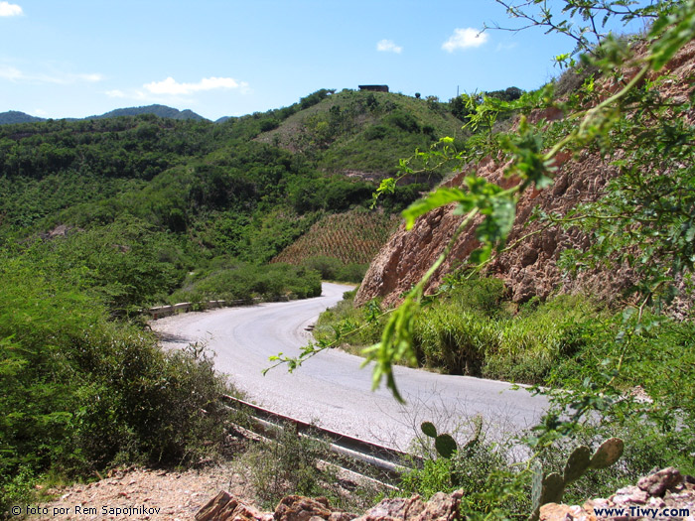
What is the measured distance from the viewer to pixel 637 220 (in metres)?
2.22

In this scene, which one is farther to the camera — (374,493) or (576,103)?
(374,493)

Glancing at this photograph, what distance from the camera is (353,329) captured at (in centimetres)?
221

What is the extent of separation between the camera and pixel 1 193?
167ft

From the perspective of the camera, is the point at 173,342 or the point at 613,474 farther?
the point at 173,342

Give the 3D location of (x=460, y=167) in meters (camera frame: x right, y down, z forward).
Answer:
(0.66, -0.54, 2.90)

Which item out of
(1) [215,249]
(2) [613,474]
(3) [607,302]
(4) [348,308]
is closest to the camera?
(2) [613,474]

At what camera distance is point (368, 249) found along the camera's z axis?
57.6m

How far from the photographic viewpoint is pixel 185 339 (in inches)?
568

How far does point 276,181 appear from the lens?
7612 centimetres

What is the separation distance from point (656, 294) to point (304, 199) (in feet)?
223

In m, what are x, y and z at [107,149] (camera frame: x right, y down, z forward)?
(-34.00, -15.77, 70.44)

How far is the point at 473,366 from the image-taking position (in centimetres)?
1008

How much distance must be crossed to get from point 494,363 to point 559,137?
7.40m

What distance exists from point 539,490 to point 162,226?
56844mm

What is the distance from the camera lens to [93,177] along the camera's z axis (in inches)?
2458

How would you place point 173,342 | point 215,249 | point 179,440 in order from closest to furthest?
1. point 179,440
2. point 173,342
3. point 215,249

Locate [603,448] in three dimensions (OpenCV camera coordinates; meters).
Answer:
(1.34, 0.99, 2.61)

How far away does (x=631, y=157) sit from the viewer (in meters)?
2.90

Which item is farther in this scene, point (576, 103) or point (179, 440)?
point (179, 440)

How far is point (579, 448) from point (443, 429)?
2.97 m

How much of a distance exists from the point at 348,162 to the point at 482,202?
77.7 m

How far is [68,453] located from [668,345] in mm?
5590
